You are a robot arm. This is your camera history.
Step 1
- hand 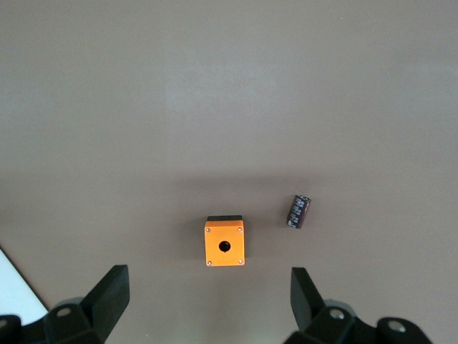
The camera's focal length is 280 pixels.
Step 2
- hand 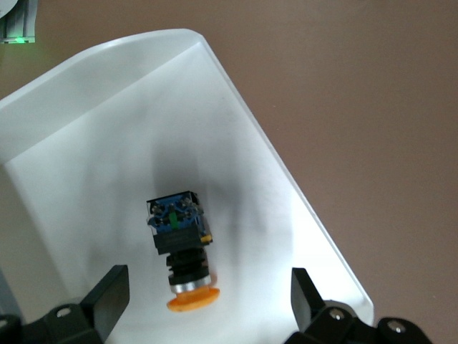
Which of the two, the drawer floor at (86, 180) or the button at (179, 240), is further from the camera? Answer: the drawer floor
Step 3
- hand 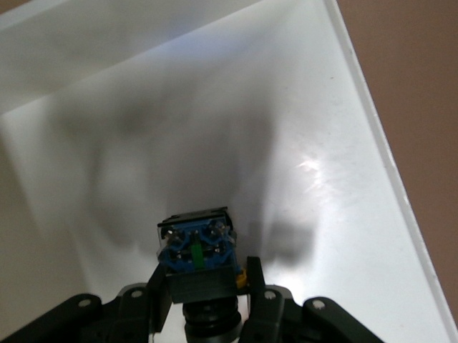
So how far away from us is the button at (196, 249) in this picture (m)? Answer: 0.130 m
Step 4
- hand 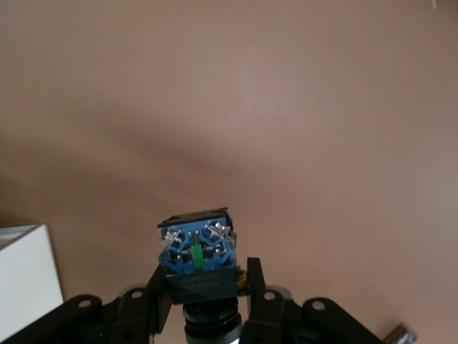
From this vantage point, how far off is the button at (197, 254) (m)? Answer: 0.132 m
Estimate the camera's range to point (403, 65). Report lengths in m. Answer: 0.405 m
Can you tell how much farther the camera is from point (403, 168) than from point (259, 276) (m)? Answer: 0.305 m
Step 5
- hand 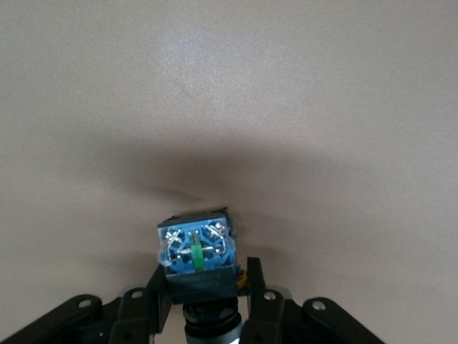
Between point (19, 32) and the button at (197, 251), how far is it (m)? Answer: 0.150 m
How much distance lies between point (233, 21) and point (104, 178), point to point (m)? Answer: 0.115 m
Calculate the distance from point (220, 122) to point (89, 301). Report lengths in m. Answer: 0.106 m
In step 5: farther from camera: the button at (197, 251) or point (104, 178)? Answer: point (104, 178)
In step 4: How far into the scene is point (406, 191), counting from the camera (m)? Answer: 0.448 m
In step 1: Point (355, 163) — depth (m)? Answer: 0.543 m
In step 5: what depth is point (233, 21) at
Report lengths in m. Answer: 0.148 m
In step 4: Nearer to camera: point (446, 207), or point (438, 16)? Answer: point (438, 16)
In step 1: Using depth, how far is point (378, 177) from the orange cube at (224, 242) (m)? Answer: 0.330 m
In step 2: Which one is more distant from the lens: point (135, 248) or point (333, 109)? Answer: point (333, 109)
